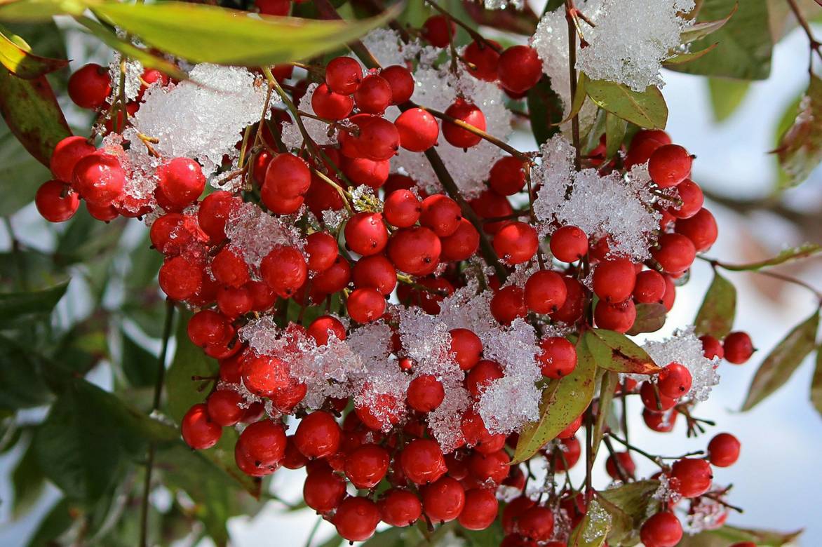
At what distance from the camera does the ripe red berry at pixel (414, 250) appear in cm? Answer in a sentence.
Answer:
It's about 19.0cm away.
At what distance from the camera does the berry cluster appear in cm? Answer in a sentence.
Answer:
It's about 21.3cm away.
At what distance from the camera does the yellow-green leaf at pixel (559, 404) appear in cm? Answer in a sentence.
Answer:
It's about 19.2cm away.
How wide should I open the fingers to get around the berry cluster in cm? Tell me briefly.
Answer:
Close to 8.0cm.
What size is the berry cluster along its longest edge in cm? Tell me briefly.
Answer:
11.7cm, roughly.
